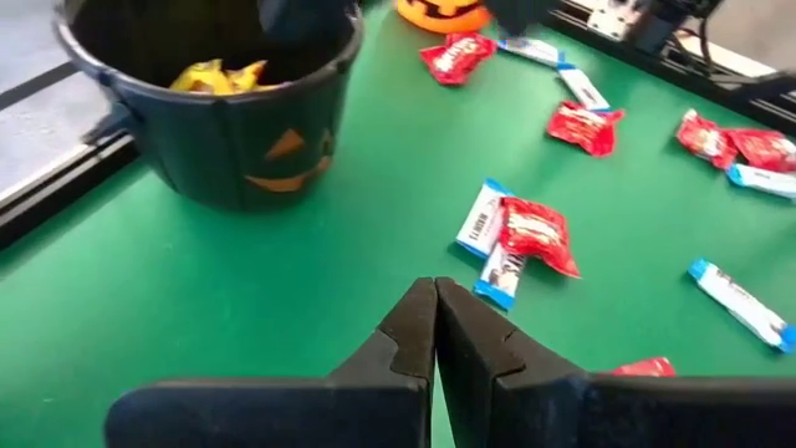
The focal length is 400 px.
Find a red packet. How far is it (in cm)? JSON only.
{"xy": [581, 126], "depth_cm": 44.9}
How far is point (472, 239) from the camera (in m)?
0.341
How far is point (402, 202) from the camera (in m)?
0.361
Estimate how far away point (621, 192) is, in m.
0.417
